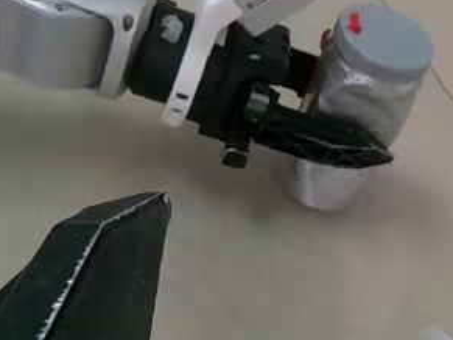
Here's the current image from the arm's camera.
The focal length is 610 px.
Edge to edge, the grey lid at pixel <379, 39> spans 5.1 cm.
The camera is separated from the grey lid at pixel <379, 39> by 29.7 cm.
